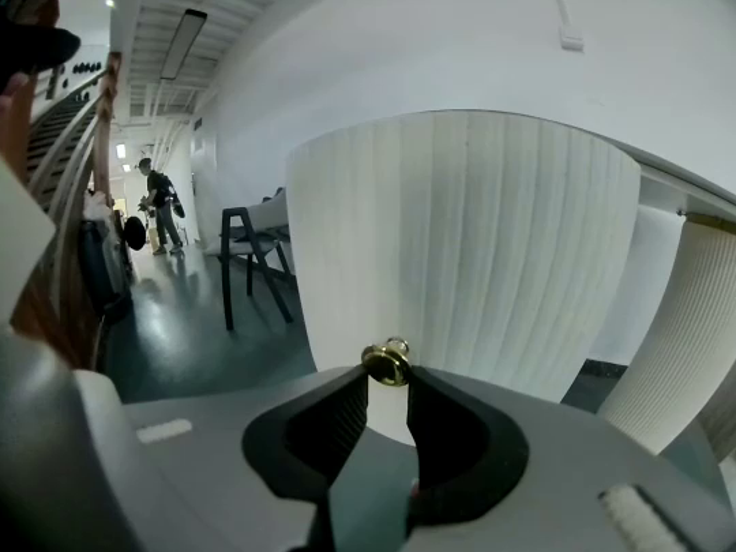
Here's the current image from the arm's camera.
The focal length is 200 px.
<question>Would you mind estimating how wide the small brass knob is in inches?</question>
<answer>~1.0 inches</answer>
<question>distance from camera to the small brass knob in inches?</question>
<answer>~4.1 inches</answer>
